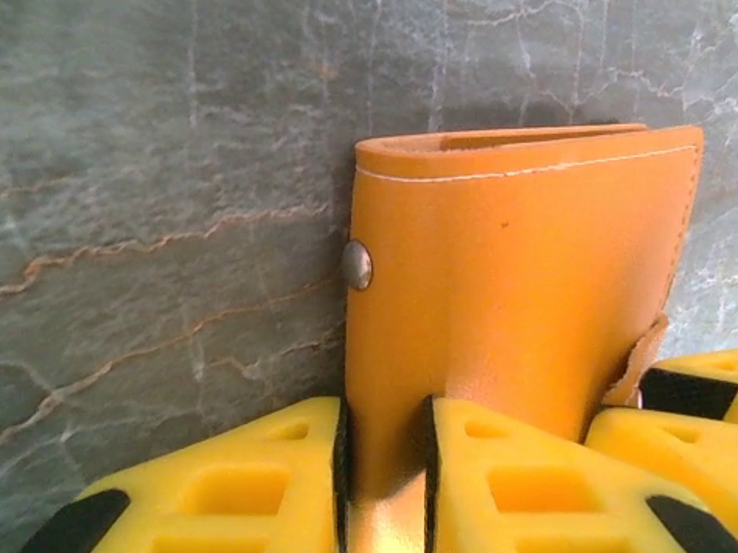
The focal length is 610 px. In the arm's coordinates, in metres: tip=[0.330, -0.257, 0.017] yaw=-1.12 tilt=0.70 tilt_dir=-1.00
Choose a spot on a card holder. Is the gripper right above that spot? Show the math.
Card holder: pixel (524, 278)
Where the gripper would land: (384, 427)
Error right in the picture ≈ 0.020 m
Error up in the picture ≈ 0.023 m
Picture right, in the arm's axes = (cos(yaw), sin(yaw)) = (cos(-1.12), sin(-1.12)) = (0.436, -0.900)
Picture up, in the arm's axes = (-sin(yaw), cos(yaw)) = (0.900, 0.436)
Move = error right · picture right + error up · picture up = 0.020 · (0.436, -0.900) + 0.023 · (0.900, 0.436) = (0.029, -0.008) m
Goal = tip + move = (0.330, -0.257) + (0.029, -0.008) = (0.359, -0.265) m
Length of the move = √(0.029² + (-0.008)²) = 0.030 m
Lined up (within 0.02 m)? 0.030 ≥ 0.02, so no
